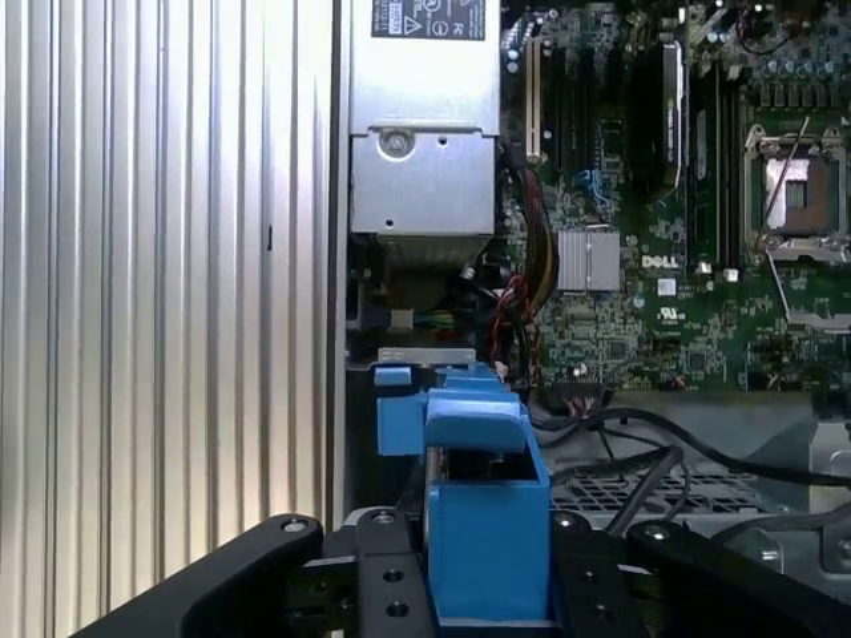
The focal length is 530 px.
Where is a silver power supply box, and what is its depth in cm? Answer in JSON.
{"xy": [423, 125], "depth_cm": 23.1}
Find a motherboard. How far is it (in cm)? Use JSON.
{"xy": [681, 132], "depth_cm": 31.2}
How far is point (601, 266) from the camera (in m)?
0.371
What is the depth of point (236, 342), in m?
0.398
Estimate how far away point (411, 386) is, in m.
0.241
